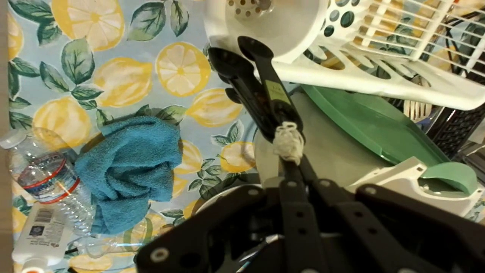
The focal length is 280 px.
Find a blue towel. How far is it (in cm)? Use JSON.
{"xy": [123, 169], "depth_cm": 42.1}
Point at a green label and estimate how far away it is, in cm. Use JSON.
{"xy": [277, 92], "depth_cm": 18.7}
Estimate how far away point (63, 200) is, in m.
0.395
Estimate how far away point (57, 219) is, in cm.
43.9
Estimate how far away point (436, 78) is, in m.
0.436
